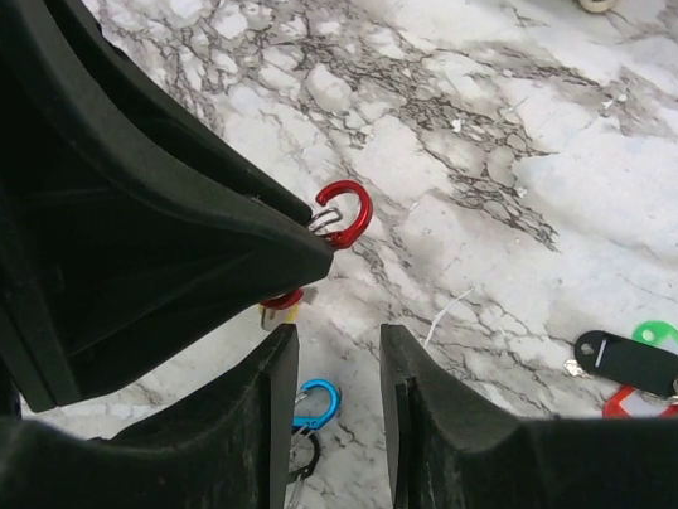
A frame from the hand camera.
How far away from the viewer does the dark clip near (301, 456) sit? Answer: 238 millimeters.
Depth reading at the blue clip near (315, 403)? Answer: 247 millimeters.
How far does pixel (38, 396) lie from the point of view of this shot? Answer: 109 millimeters.
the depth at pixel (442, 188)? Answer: 277 millimeters.
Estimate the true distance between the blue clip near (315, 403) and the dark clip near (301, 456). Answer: 26 millimeters.
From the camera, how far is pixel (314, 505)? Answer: 231 millimeters.
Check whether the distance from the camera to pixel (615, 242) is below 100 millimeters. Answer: No.
